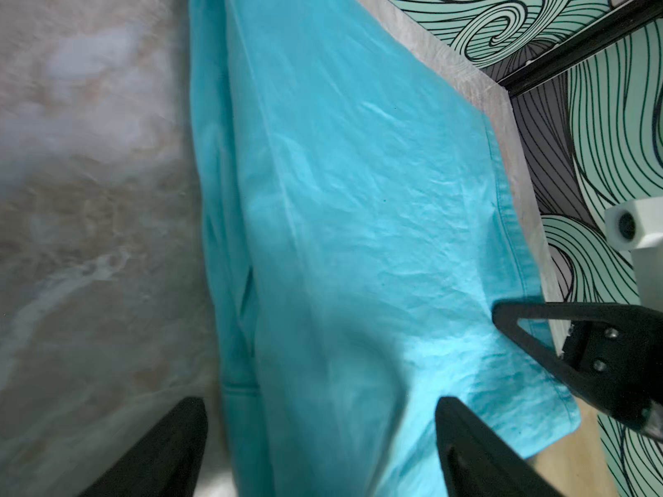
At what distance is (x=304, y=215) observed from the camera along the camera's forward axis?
0.11m

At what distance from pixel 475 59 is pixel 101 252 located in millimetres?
540

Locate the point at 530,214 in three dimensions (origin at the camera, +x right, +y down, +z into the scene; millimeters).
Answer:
(303, -48, 440)

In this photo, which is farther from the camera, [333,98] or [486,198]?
[486,198]

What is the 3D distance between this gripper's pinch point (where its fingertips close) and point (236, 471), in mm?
42

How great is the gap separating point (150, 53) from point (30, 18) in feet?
0.12

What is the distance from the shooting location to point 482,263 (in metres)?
0.20

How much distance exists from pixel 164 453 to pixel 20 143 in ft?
0.33

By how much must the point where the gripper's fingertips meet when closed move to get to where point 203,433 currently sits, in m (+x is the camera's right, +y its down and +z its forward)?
(-0.040, 0.008, -0.002)

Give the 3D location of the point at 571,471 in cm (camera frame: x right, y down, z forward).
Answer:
(21.4, 18.7, 25.6)

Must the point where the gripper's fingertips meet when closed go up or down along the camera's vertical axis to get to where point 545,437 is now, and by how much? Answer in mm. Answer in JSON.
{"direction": "down", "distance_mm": 60}

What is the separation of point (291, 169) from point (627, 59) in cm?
61.1

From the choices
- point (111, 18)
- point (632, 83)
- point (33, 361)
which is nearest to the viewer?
point (33, 361)

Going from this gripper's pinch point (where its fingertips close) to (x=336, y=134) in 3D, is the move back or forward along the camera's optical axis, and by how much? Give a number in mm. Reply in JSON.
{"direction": "forward", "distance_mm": 33}

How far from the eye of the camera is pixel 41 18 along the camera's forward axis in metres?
0.10

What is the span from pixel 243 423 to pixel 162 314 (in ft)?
0.16

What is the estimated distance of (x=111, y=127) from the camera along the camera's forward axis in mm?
103

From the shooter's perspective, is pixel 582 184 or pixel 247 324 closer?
pixel 247 324

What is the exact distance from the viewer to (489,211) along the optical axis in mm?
218

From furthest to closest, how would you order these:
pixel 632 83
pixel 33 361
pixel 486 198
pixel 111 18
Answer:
pixel 632 83 > pixel 486 198 > pixel 111 18 > pixel 33 361

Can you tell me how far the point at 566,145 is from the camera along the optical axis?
50.2cm

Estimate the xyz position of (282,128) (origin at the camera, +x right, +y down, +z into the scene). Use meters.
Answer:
(-0.021, -0.046, 0.115)

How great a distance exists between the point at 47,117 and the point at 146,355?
3.31 inches

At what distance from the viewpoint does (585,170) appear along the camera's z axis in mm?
489

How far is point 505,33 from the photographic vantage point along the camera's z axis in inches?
16.26

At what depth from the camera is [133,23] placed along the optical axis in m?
0.12

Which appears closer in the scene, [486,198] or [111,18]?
[111,18]
